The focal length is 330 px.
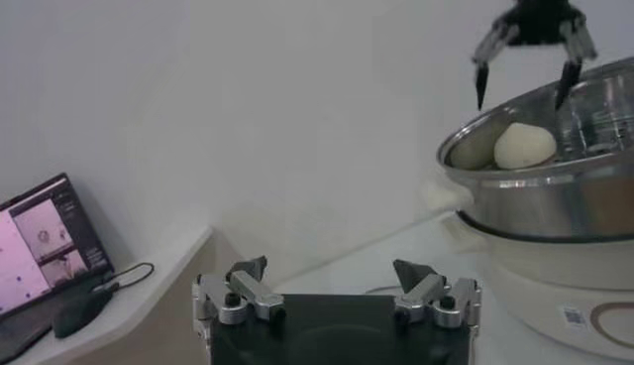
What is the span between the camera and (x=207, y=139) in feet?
2.356

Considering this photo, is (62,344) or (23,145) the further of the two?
(23,145)

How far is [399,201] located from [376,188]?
0.196 ft

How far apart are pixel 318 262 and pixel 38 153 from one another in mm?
700

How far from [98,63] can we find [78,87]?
0.237ft

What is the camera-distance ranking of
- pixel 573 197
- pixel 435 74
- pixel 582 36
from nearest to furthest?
1. pixel 573 197
2. pixel 582 36
3. pixel 435 74

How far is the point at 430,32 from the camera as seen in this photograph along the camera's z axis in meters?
0.637

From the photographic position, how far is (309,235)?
0.761 metres

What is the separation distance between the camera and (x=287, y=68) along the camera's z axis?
672 millimetres

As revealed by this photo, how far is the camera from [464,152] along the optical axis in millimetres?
474

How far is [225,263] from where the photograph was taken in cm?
79.0

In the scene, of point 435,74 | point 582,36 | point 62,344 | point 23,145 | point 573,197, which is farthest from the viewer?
point 23,145

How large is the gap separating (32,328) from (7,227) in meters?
0.255

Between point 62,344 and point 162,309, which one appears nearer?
point 62,344

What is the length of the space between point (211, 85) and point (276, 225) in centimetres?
33.9

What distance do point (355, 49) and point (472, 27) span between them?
0.229 m

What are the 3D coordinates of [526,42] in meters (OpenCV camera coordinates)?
(0.235, -0.160, 0.365)

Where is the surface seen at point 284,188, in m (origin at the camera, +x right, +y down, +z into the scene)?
(-0.076, 0.011, 0.737)

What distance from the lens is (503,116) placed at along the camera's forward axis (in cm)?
48.0

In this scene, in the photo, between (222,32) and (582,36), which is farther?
(222,32)

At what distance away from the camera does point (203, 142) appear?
2.362ft

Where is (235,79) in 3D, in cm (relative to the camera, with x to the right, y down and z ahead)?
(-17.5, -21.8, 68.4)

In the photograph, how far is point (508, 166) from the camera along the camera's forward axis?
46.3 cm
